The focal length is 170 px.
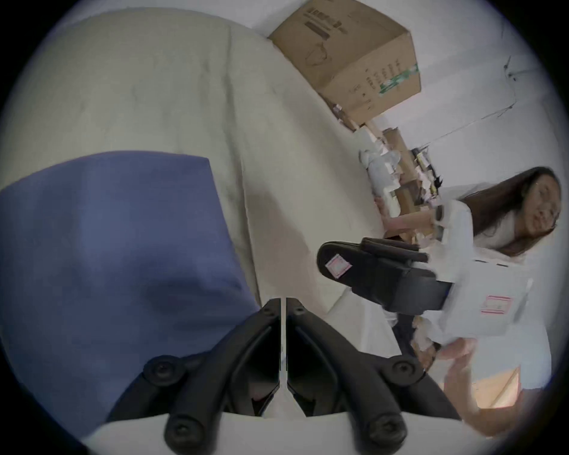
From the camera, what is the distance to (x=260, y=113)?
0.767 feet

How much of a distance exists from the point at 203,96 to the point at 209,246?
19.7 cm

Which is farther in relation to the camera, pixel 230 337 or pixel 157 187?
pixel 157 187

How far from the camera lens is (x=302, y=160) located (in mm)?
268

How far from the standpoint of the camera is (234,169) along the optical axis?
0.562 feet

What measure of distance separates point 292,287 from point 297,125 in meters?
0.297

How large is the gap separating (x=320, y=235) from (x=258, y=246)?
104 mm

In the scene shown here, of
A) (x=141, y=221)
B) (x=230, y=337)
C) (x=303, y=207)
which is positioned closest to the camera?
(x=230, y=337)

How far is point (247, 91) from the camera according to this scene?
234 mm

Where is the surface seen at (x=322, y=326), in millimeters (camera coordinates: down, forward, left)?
(47, 71, -18)

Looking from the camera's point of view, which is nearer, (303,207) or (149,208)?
(149,208)

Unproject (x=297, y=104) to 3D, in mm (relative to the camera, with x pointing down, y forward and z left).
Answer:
(-306, 353, -33)

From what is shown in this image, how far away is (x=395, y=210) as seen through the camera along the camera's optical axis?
2.476 ft

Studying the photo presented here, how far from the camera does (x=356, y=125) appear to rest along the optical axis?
0.825 meters

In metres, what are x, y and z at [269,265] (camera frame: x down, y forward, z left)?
(0.038, 0.169, 0.015)

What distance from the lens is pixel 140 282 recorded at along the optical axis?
3.37 inches

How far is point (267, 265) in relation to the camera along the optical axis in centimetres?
16.7

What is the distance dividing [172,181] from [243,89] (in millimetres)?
224

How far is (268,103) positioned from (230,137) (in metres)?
0.155

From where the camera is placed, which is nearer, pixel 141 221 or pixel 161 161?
pixel 141 221

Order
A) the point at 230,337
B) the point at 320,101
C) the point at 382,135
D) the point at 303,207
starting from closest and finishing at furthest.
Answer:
the point at 230,337
the point at 303,207
the point at 320,101
the point at 382,135

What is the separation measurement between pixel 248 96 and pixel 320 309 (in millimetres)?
342

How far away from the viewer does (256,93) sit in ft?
0.813
